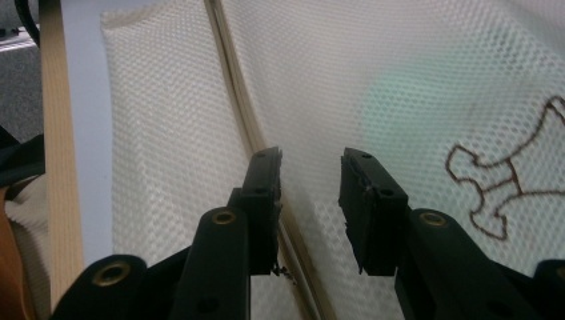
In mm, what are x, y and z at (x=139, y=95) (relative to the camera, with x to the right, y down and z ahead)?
(-86, -39, 173)

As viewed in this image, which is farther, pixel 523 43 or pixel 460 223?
pixel 523 43

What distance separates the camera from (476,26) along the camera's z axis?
0.586ft

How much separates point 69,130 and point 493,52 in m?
0.260

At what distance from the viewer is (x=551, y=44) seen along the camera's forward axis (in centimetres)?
15.6

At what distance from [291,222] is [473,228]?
0.083 m

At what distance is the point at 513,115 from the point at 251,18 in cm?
16.7

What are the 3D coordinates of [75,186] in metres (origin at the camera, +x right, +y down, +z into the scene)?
(-0.118, 0.015, 0.165)

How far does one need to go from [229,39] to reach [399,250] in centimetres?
16.9

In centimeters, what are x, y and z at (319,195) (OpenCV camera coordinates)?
(1.9, 1.8, 14.7)

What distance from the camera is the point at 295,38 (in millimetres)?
198

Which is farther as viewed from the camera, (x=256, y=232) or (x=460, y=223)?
(x=460, y=223)

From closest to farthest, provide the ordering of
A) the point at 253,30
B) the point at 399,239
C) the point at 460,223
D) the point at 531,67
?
the point at 399,239 → the point at 460,223 → the point at 531,67 → the point at 253,30

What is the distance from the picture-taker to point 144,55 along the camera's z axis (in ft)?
0.604

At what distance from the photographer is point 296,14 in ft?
0.676

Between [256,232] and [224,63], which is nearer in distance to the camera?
[256,232]

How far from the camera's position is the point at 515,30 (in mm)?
165

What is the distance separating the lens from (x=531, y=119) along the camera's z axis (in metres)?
0.140

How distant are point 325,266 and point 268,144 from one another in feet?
0.231

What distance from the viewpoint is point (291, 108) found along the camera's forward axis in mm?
175

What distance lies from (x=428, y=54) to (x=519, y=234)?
0.115 meters

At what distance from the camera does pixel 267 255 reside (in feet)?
0.257

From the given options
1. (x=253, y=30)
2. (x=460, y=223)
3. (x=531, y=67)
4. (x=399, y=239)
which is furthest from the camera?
(x=253, y=30)
